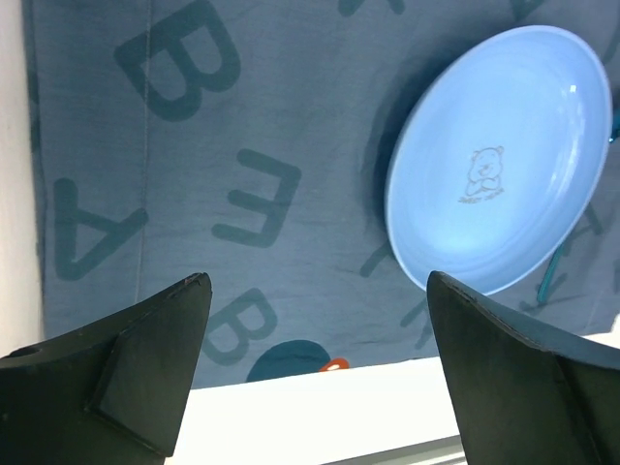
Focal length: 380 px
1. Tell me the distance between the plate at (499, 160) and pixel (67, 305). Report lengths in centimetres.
31.2
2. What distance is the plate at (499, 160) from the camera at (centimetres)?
29.0
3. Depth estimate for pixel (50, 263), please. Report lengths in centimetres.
20.6
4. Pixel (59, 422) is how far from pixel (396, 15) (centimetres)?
24.2
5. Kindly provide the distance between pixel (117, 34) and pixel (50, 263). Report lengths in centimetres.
12.6
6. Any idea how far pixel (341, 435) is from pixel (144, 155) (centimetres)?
30.4
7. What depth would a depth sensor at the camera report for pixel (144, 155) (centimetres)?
20.3
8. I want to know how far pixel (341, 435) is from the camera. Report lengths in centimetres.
35.7
